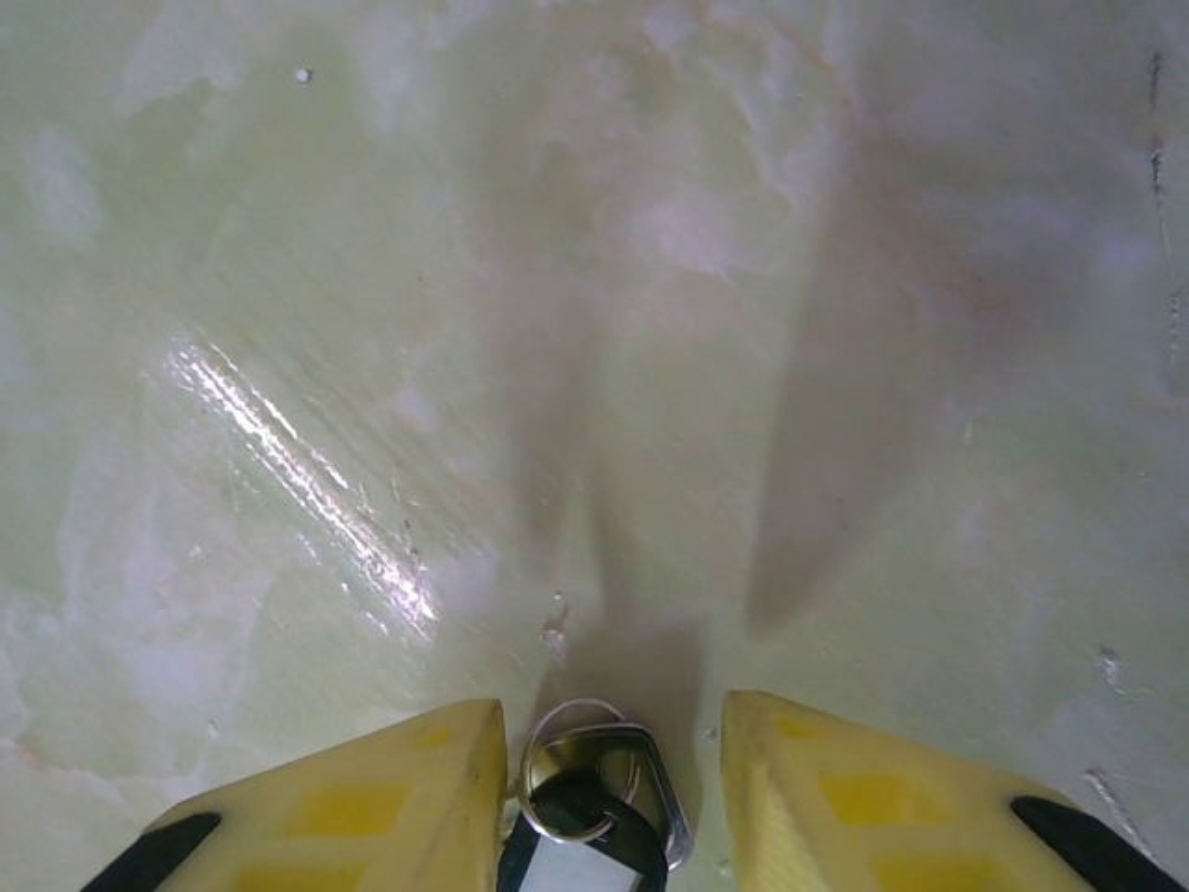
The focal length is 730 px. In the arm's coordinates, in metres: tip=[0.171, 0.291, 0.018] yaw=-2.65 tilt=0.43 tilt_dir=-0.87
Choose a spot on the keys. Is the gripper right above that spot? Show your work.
Keys: at (586, 827)
Spot straight below the gripper: (618, 708)
Offset right in the image ≈ -0.004 m
Offset up in the image ≈ -0.016 m
Image right, in the arm's axes = (cos(yaw), sin(yaw)) = (cos(-2.65), sin(-2.65)) = (-0.882, -0.472)
Image up, in the arm's axes = (-sin(yaw), cos(yaw)) = (0.472, -0.882)
Move = offset right × image right + offset up × image up = -0.004 × (-0.882, -0.472) + (-0.016) × (0.472, -0.882) = (-0.004, 0.016) m
Goal = tip + move = (0.171, 0.291) + (-0.004, 0.016) = (0.167, 0.307) m
Length of the move = √((-0.004)² + 0.016²) = 0.016 m
Lined up (within 0.02 m)? 0.016 < 0.02, so yes
